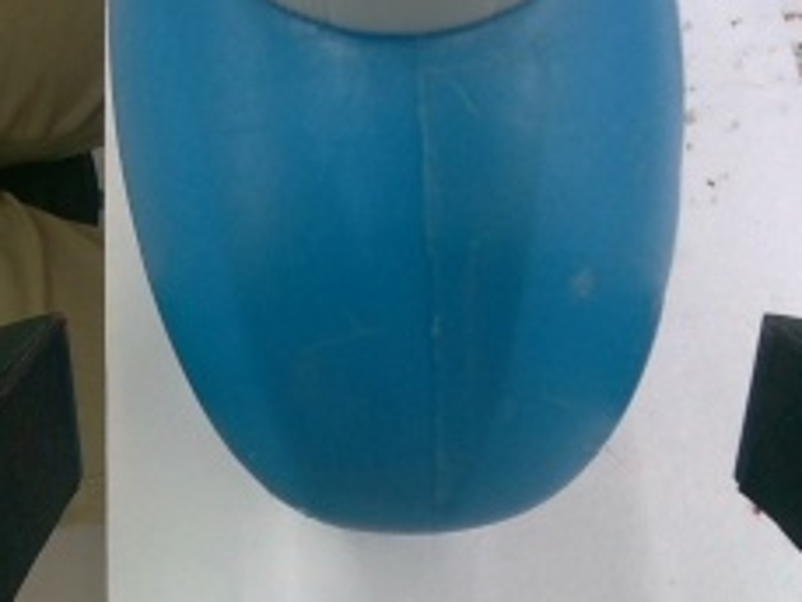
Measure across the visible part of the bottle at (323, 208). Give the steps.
Actual span: about 4.6 cm
Edge pixels: (131, 208), (674, 208)
Span in the image = 674 - 131 = 543 px
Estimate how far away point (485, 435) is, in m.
0.067
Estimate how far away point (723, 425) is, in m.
0.217
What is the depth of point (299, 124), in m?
0.056
